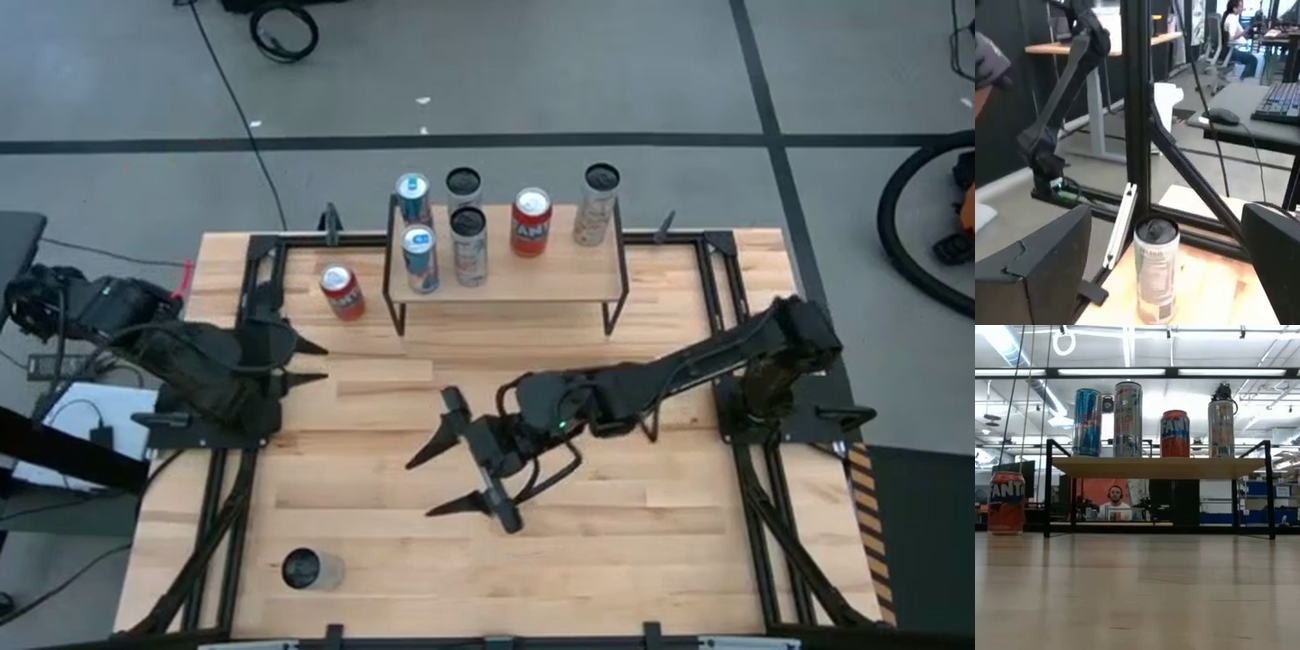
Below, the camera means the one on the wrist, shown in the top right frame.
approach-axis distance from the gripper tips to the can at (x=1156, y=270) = 19.1cm.
